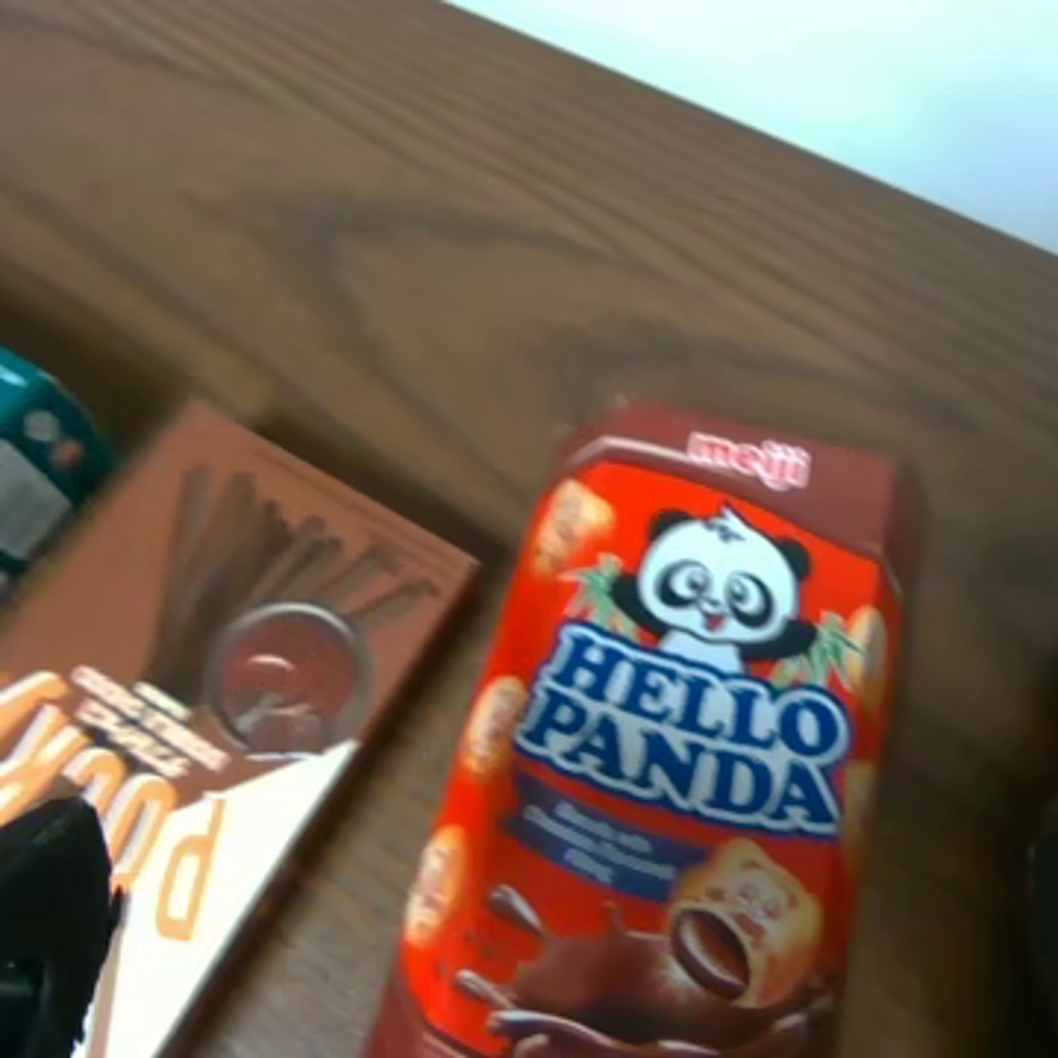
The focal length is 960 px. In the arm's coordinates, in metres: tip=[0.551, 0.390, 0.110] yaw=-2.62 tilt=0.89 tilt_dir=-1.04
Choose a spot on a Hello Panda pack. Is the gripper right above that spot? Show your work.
Hello Panda pack: at (627, 921)
Spot straight below the gripper: (555, 924)
Error right in the image ~ 0.012 m
Error up in the image ~ 0.001 m
Image right, in the arm's axes = (cos(yaw), sin(yaw)) = (cos(-2.62), sin(-2.62)) = (-0.867, -0.498)
Image up, in the arm's axes = (-sin(yaw), cos(yaw)) = (0.498, -0.867)
Move = error right * image right + error up * image up = 0.012 * (-0.867, -0.498) + 0.001 * (0.498, -0.867) = (-0.010, -0.007) m
Target = tip + move = (0.551, 0.390) + (-0.010, -0.007) = (0.541, 0.383) m
Distance to move = sqrt((-0.010)**2 + (-0.007)**2) = 0.012 m
Lined up (within 0.02 m)? 0.012 < 0.02, so yes
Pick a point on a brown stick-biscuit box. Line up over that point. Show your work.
Brown stick-biscuit box: at (174, 689)
Spot straight below the gripper: (555, 924)
Error right in the image ~ -0.076 m
Error up in the image ~ 0.044 m
Image right, in the arm's axes = (cos(yaw), sin(yaw)) = (cos(-2.62), sin(-2.62)) = (-0.867, -0.498)
Image up, in the arm's axes = (-sin(yaw), cos(yaw)) = (0.498, -0.867)
Move = error right * image right + error up * image up = -0.076 * (-0.867, -0.498) + 0.044 * (0.498, -0.867) = (0.088, 0.000) m
Target = tip + move = (0.551, 0.390) + (0.088, 0.000) = (0.639, 0.390) m
Distance to move = sqrt(0.088**2 + 0.000**2) = 0.088 m
Lined up before moving (within 0.02 m)? 0.088 >= 0.02, so no
